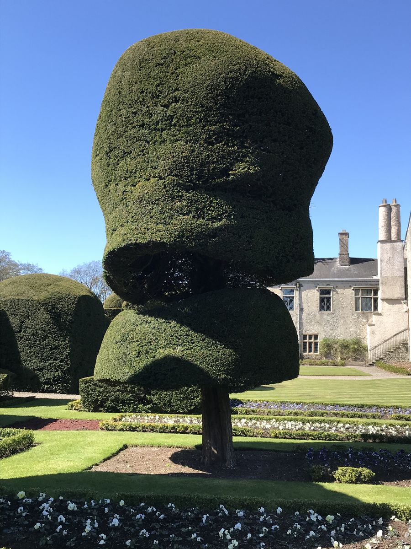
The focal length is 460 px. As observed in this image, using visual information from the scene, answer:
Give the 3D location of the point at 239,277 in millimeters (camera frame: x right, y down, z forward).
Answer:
(602, 44, 8023)

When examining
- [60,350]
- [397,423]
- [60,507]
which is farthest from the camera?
[60,350]

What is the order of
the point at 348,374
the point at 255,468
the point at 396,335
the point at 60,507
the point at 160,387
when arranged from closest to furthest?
the point at 60,507, the point at 160,387, the point at 255,468, the point at 348,374, the point at 396,335

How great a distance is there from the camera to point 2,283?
19922 mm

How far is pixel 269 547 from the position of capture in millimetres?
5035

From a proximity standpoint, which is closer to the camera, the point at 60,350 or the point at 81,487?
the point at 81,487

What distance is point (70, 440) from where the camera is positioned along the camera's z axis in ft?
33.4

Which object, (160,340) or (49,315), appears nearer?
(160,340)

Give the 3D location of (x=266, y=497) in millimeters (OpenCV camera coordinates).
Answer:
(817, 3013, 6207)

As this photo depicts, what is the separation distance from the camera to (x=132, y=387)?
13430mm

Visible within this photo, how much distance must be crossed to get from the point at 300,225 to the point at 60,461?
20.0 ft

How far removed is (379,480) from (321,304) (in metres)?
30.4

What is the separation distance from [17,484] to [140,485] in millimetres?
1791

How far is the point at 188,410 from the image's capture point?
521 inches

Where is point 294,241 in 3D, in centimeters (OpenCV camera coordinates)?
(140, -51, 721)

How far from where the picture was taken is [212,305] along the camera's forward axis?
7.01 metres

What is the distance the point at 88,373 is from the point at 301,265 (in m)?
13.7

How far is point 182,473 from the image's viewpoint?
309 inches

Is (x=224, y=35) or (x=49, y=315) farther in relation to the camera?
(x=49, y=315)

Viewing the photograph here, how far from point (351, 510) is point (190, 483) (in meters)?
2.35

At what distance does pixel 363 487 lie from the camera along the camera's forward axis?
712 centimetres

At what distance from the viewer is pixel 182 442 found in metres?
10.1

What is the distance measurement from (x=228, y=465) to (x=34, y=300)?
12.7 metres
